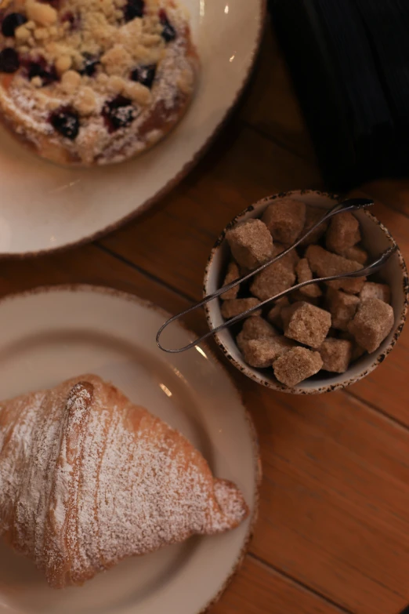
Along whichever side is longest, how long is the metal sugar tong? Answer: About 10.5 centimeters.
